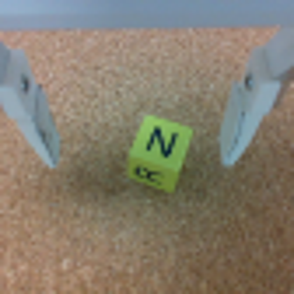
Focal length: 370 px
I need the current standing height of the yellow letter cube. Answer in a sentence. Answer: Its top is 3.0 centimetres up.
